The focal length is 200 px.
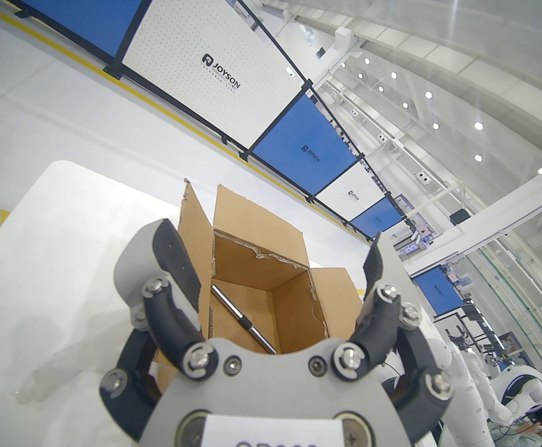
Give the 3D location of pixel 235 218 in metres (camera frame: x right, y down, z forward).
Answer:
(-0.086, -0.013, 0.444)

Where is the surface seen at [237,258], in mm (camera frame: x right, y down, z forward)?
(-87, 80, 466)

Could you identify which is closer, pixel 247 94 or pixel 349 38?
pixel 247 94

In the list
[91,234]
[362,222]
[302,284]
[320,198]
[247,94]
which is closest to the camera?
[91,234]

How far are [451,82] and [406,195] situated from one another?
299.2cm

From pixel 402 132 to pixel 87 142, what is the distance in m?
7.46

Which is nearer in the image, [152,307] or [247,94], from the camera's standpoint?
[152,307]

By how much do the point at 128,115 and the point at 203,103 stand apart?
2.571 feet

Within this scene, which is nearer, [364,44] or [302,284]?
[302,284]

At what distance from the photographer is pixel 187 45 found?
5.495 feet

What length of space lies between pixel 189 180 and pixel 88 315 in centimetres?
151.3

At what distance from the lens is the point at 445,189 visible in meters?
5.41

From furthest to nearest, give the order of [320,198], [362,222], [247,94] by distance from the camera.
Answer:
[362,222], [320,198], [247,94]

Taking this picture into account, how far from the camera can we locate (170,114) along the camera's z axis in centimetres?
197.6

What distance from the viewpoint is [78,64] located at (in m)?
1.42

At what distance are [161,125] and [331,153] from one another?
2.17 meters

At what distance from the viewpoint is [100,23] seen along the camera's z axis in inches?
55.65

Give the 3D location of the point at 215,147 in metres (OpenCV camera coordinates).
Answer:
(-0.673, -0.861, 2.254)

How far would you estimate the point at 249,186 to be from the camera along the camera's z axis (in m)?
2.34

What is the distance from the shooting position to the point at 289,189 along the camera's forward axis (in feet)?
10.49

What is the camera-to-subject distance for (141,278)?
3.21 inches

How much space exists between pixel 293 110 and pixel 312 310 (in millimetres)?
2389

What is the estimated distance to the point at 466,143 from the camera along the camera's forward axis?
199.39 inches
